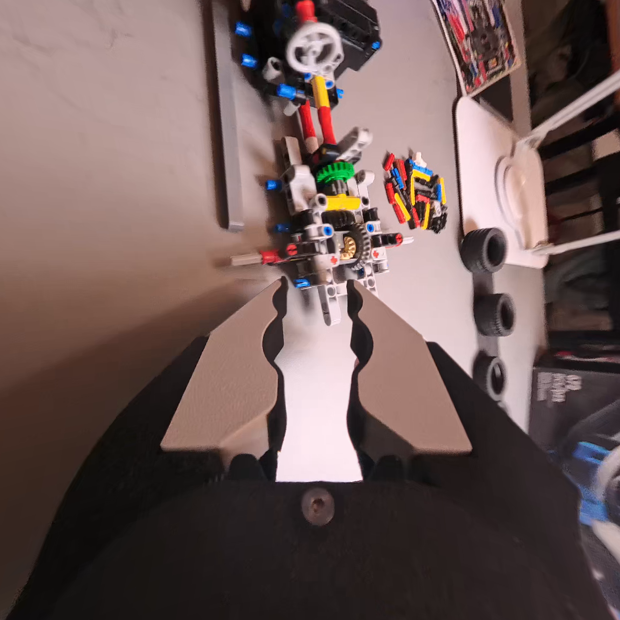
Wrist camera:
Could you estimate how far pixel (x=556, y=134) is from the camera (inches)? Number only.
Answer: 69.7
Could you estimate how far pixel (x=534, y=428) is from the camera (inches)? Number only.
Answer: 12.9
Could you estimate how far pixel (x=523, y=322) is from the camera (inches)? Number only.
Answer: 13.6
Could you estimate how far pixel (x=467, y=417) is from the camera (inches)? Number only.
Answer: 2.7
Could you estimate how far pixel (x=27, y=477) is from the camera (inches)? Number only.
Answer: 4.1
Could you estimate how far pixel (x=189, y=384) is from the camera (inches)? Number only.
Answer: 3.1
